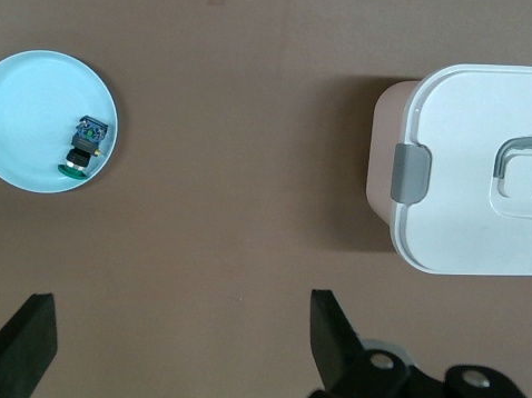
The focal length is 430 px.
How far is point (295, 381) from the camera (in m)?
0.67
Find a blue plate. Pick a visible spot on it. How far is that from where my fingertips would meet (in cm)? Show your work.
Where the fingertips would meet: pixel (185, 299), depth ≈ 16.4 cm
Blue plate: pixel (29, 102), depth ≈ 56.0 cm
Ahead = object depth - fingertip depth = 56.0 - 16.4 = 39.6 cm
Right of the fingertips ≈ -22.9 cm
Down from the fingertips ≈ -10.6 cm
Distance = √(ahead² + right² + down²) = √(39.6² + (-22.9)² + (-10.6)²) = 47.0 cm
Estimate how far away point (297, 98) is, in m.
0.59
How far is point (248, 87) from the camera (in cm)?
58.3
